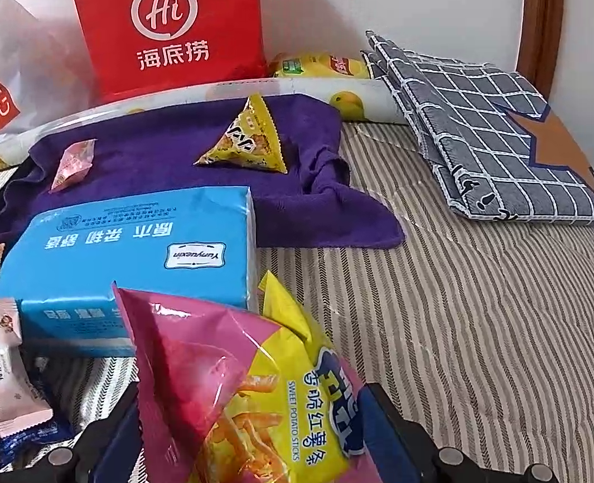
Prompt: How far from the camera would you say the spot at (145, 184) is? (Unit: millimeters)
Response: 295 millimeters, roughly.

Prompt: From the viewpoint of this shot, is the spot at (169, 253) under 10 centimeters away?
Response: Nope.

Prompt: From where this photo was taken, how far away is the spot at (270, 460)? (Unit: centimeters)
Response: Around 8.3 centimeters.

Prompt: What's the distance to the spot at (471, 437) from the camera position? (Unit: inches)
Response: It's 5.6 inches away.

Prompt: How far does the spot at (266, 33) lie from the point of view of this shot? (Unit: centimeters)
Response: I'd say 46.6 centimeters.

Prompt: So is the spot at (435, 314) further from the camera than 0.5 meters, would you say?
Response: Nope.

